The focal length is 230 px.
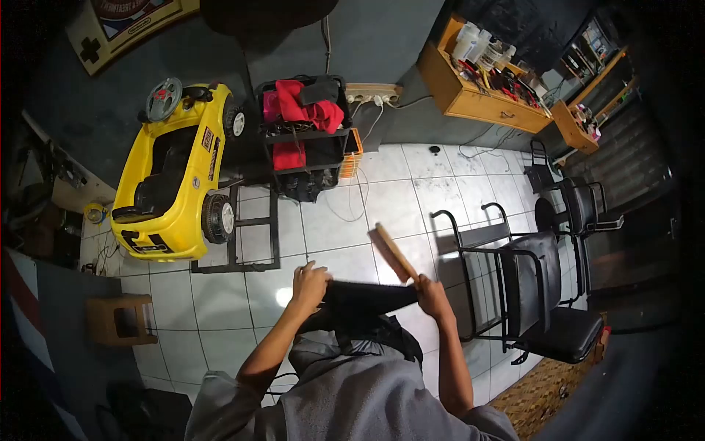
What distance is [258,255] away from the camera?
1.24 metres

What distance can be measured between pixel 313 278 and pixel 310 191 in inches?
36.82

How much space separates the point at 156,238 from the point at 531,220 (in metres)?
2.52

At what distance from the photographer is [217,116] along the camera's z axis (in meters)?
0.62

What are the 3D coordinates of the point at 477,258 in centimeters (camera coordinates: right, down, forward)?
(95.0, 23.9, 145.7)

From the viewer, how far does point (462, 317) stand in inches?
46.71

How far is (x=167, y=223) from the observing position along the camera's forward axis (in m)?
0.43

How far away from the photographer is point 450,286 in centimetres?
129.4

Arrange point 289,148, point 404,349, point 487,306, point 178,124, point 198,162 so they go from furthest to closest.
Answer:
point 487,306 > point 289,148 > point 178,124 > point 198,162 > point 404,349

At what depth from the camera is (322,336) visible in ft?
1.34

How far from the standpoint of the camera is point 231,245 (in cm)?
124.3

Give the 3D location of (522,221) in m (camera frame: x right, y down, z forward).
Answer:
(1.551, -0.038, 1.561)

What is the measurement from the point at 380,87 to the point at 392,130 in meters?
0.56

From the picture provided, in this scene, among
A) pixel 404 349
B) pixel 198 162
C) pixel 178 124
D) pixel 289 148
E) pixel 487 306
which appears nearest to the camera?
pixel 404 349

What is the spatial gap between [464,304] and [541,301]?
0.58 metres

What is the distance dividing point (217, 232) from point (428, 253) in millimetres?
1233

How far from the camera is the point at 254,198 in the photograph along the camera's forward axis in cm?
135.6

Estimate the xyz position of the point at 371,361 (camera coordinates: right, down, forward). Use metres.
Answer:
(0.038, 0.222, 0.321)

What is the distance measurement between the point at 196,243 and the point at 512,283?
4.112 ft

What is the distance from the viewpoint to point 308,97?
70.1 cm

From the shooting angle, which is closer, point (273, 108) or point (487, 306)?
point (273, 108)

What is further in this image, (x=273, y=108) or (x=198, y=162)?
(x=273, y=108)
